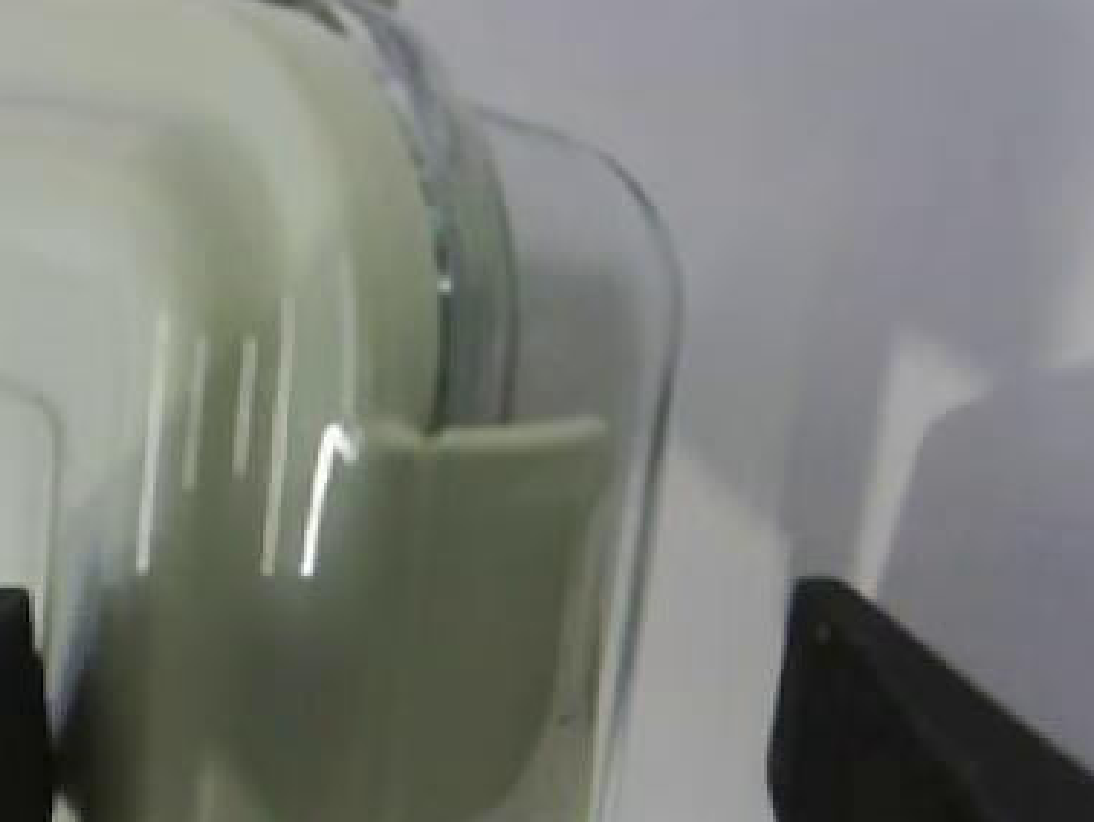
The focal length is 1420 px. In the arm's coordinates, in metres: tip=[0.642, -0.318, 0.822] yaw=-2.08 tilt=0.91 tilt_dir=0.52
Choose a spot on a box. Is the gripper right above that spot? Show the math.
Box: at (215, 470)
Spot straight below the gripper: (406, 682)
Error right in the picture ≈ 0.005 m (as if seen from straight overhead; perspective puts the point's pixel left of the landing spot)
Error up in the picture ≈ 0.019 m
Picture right, in the arm's axes = (cos(yaw), sin(yaw)) = (cos(-2.08), sin(-2.08)) = (-0.487, -0.873)
Picture up, in the arm's axes = (-sin(yaw), cos(yaw)) = (0.873, -0.487)
Move = error right × picture right + error up × picture up = 0.005 × (-0.487, -0.873) + 0.019 × (0.873, -0.487) = (0.014, -0.014) m
Target = tip + move = (0.642, -0.318) + (0.014, -0.014) = (0.656, -0.332) m
Distance to move = √(0.014² + (-0.014)²) = 0.01980 m
Lined up (within 0.02 m)? 0.01980 < 0.02, so yes
